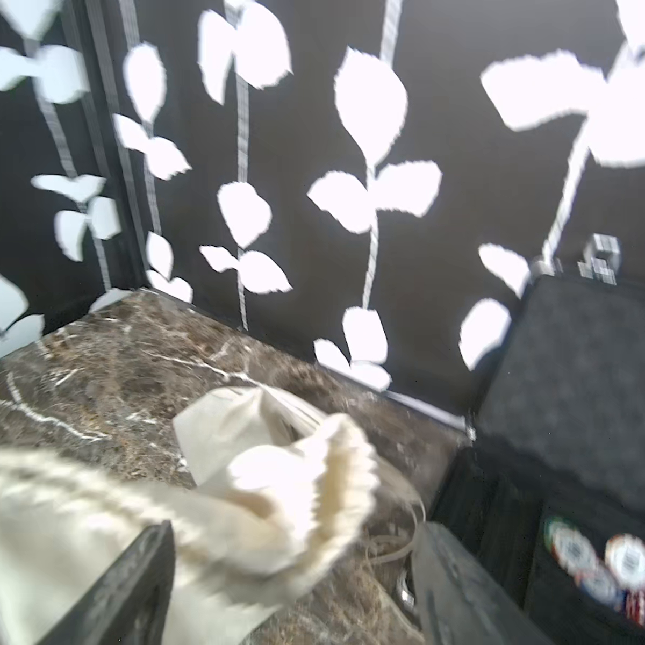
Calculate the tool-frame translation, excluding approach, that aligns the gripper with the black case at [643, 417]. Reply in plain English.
The in-plane displacement from the gripper axis to the black case at [643, 417] amounts to 13.5 inches right and 5.4 inches down.

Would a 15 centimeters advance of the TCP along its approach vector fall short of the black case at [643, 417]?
yep

